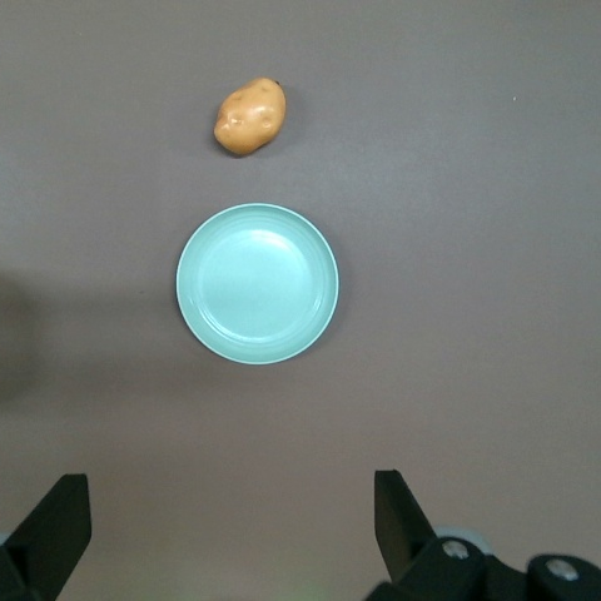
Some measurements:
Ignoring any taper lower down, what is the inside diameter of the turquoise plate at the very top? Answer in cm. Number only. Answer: 18.2
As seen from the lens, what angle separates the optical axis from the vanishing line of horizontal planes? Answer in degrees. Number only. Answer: 81
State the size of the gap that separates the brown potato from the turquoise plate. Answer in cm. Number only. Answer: 5.7
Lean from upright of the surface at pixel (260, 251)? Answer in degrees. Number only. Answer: 89
